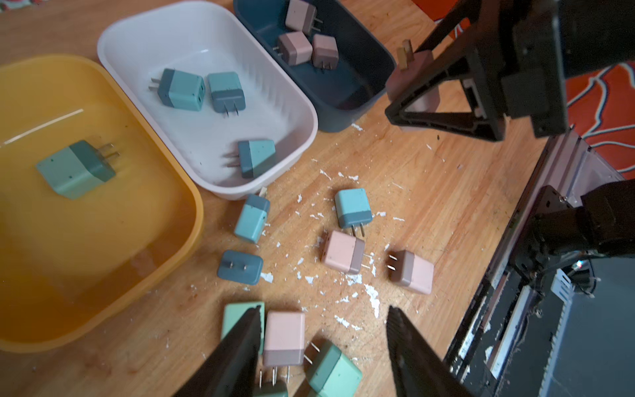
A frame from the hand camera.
If the camera turned away from the teal plug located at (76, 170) by mistake, from which edge of the view would the teal plug leave, right or left? Return JSON.
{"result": "left"}
Would the teal plug sit on the right once the photo is rotated through 180 degrees? Return JSON.
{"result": "yes"}
